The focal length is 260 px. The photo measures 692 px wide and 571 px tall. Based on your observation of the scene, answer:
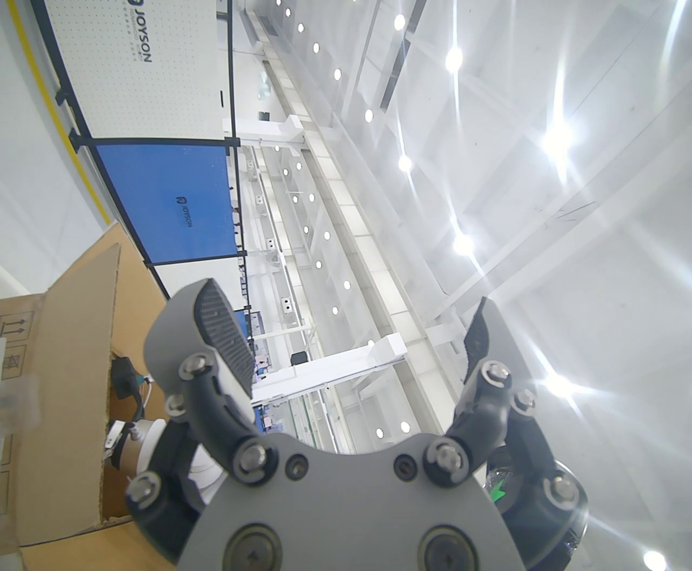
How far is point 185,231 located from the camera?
8.514 feet

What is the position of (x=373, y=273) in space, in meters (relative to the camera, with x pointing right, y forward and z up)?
(0.695, 8.866, 0.390)

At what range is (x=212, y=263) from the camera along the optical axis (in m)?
3.09

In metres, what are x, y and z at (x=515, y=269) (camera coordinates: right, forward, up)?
(3.536, 5.580, 0.353)

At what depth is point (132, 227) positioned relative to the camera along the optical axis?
2348 millimetres

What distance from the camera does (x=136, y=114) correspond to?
1731 mm

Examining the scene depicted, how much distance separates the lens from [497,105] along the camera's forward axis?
201.48 inches

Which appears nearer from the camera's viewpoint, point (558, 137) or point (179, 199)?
point (179, 199)

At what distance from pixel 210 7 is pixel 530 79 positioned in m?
5.55

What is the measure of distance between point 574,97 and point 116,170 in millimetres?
6318

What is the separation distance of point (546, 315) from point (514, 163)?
123.46 inches

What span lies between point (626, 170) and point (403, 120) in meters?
5.82

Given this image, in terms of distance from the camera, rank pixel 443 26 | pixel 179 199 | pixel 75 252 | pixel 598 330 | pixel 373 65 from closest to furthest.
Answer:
pixel 75 252, pixel 179 199, pixel 598 330, pixel 443 26, pixel 373 65

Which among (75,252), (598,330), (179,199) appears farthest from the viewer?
(598,330)

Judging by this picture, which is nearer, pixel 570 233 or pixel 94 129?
pixel 94 129

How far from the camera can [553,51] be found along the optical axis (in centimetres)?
397.1

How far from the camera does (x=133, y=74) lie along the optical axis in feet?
5.09

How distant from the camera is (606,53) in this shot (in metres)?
3.33

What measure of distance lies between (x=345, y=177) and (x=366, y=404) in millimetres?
8940

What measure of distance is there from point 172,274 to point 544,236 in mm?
6233

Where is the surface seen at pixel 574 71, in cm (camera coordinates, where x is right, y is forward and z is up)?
(363.8, 380.9, 352.9)

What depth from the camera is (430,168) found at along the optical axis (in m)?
7.06

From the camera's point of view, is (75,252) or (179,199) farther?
(179,199)
